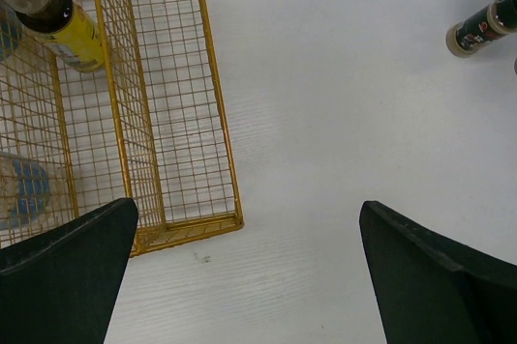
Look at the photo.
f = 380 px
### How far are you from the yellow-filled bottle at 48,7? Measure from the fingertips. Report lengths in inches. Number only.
7.6

